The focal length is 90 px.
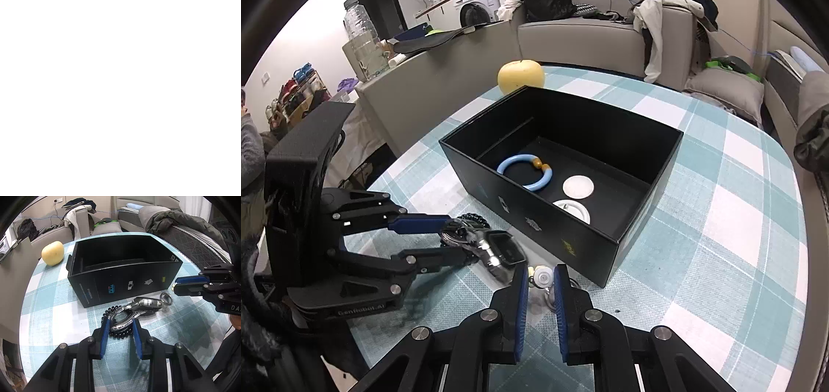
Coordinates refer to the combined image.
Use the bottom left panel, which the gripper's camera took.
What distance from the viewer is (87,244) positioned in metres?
0.16

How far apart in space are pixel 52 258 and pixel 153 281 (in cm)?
26.3

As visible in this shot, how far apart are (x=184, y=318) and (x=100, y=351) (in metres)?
0.16

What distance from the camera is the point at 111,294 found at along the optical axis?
0.14 m

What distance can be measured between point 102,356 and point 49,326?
0.12 meters

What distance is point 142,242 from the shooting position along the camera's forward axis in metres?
0.19

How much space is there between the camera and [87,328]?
0.431ft

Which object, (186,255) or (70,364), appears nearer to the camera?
(70,364)

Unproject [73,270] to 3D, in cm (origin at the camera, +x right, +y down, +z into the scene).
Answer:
(-6.2, -3.8, 10.8)

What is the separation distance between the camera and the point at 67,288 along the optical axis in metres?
0.17

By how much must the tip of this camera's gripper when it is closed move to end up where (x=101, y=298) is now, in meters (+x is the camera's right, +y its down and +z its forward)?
(-0.028, -0.035, 0.012)

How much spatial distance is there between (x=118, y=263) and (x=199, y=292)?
0.19 meters

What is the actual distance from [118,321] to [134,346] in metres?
0.04

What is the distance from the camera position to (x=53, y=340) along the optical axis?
11.2cm

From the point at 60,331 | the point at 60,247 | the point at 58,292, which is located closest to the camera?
the point at 60,331

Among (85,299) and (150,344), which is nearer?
(150,344)

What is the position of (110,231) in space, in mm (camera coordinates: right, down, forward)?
(-147, -964, 1061)

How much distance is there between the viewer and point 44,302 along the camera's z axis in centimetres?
15.0

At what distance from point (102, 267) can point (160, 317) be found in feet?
0.55

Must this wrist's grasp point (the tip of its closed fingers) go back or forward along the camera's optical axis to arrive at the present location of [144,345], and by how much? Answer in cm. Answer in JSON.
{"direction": "back", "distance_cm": 5.9}

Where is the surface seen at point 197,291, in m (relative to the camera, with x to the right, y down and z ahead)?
(0.096, -0.010, 0.086)

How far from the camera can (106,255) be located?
0.20 metres

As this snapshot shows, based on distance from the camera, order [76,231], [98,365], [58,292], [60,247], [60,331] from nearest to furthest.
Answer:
[98,365], [60,331], [58,292], [60,247], [76,231]

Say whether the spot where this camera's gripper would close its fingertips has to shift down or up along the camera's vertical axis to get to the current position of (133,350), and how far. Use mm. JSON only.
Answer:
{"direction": "down", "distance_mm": 38}

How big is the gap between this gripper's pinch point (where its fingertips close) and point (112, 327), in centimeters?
1.6

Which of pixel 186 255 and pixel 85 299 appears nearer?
pixel 85 299

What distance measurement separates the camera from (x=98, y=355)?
65 mm
